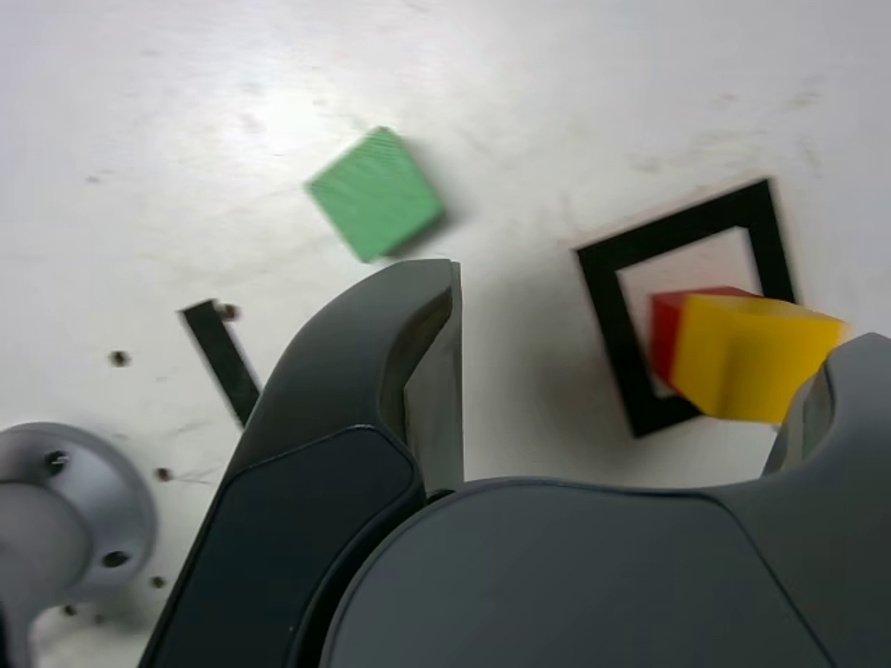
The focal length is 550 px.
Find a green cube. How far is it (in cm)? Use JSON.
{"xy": [376, 195], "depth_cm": 21.9}
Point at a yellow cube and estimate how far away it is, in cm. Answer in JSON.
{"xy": [746, 351], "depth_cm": 19.4}
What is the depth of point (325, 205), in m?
0.220
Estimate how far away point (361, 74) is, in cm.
24.5
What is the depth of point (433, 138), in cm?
25.2
